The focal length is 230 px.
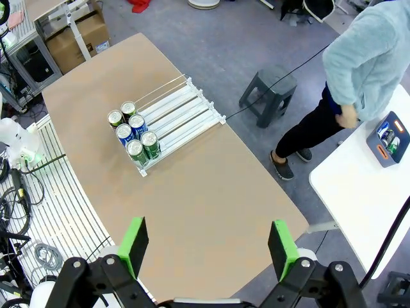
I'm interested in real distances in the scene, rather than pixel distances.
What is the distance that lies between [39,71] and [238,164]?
2.059 m

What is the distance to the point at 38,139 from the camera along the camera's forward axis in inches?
37.05

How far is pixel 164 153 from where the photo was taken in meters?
0.827

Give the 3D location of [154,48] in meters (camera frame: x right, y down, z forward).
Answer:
(-0.239, -0.539, 1.009)

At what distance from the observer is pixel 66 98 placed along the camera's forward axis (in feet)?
2.931

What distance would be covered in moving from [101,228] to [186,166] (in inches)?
17.26

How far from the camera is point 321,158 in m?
1.857

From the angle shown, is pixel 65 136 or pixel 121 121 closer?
pixel 121 121

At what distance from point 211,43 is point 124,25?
1.041 meters

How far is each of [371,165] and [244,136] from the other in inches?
44.11

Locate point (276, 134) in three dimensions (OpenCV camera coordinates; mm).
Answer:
(622, -219, 1904)

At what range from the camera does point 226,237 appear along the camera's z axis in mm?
751

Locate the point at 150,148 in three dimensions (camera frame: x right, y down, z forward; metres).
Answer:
(-0.167, -0.038, 0.710)

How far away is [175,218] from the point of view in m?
0.761

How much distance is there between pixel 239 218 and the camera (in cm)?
77.4

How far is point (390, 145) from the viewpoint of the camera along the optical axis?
34.31 inches

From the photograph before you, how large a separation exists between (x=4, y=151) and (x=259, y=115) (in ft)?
6.031

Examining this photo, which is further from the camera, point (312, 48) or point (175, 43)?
point (312, 48)

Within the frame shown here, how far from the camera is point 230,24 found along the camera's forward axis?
231.6 centimetres

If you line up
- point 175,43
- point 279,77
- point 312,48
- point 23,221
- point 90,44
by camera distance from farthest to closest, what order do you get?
1. point 312,48
2. point 175,43
3. point 90,44
4. point 279,77
5. point 23,221

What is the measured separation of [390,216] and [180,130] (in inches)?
40.78

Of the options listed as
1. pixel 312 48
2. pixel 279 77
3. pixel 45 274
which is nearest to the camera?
pixel 45 274
